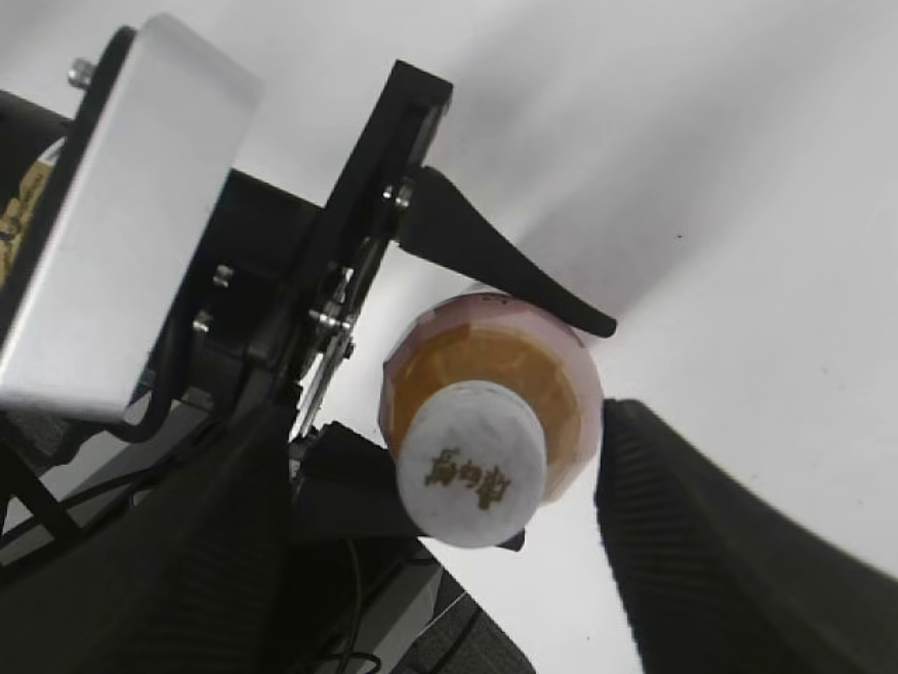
Hey, quick one: is the bottle or the white cap at 472,452 the smaller object in real life? The white cap
What displacement of the bottle at 491,393, in camera-frame left/right, up/down and forward/back, would make it coincide with the white cap at 472,452? (in millimetres) Left by 4 mm, down by 11 mm, back by 8 mm
